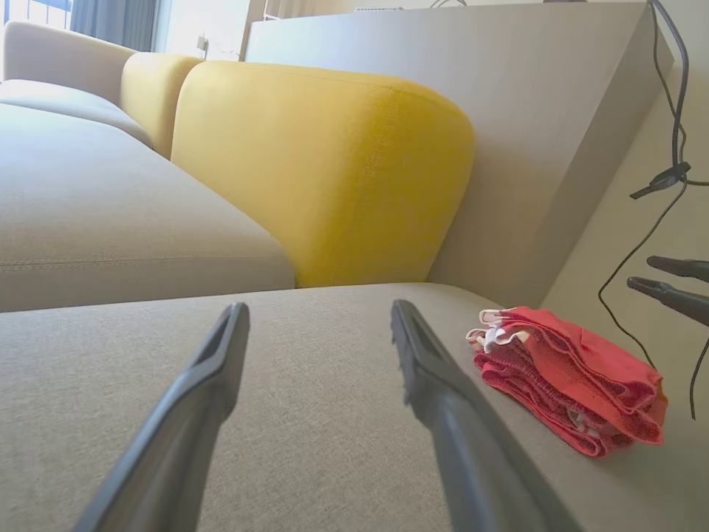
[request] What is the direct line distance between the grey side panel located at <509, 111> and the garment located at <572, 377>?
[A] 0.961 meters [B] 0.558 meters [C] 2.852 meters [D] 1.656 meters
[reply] [B]
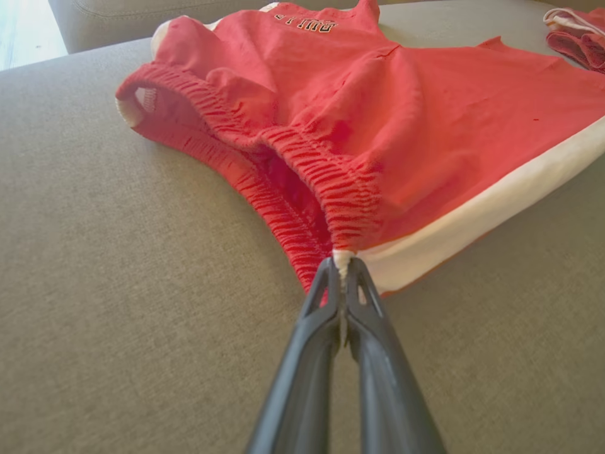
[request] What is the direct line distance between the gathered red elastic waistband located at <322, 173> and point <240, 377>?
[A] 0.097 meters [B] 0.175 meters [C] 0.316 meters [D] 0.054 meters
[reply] [A]
